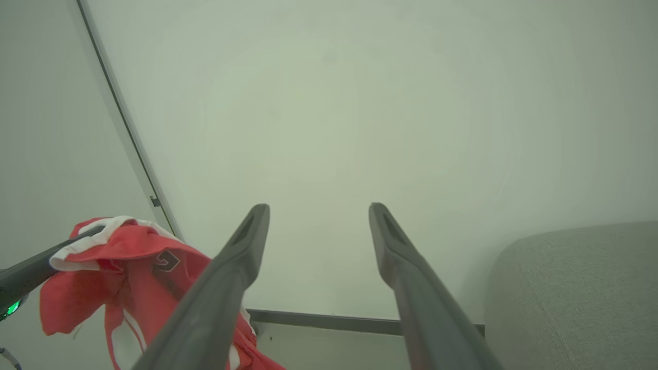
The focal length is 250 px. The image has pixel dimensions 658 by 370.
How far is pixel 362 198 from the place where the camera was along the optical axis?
56.0cm

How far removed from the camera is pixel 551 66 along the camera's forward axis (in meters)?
0.373

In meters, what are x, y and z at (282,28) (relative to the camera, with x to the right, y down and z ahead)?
(-0.088, -0.310, 0.482)

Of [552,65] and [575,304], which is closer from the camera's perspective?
[575,304]

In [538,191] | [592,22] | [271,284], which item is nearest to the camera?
[592,22]

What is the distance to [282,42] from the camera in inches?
19.41

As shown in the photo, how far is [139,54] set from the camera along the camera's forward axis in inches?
23.92

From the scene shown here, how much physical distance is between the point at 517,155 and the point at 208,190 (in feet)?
2.393

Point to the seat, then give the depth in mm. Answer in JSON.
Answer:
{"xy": [581, 288], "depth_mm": 285}

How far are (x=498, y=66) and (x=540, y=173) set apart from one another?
0.669 ft

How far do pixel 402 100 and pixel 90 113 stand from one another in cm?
76.7

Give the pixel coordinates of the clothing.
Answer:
(128, 266)

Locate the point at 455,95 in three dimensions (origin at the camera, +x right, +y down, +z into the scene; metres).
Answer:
(0.225, -0.158, 0.432)

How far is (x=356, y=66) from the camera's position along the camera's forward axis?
468 millimetres

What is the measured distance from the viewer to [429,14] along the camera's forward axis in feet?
1.316

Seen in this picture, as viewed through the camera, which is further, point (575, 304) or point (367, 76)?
point (367, 76)

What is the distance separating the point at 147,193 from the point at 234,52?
497 mm

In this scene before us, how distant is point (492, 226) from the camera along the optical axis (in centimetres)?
49.0

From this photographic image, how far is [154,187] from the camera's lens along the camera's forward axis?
74.6cm
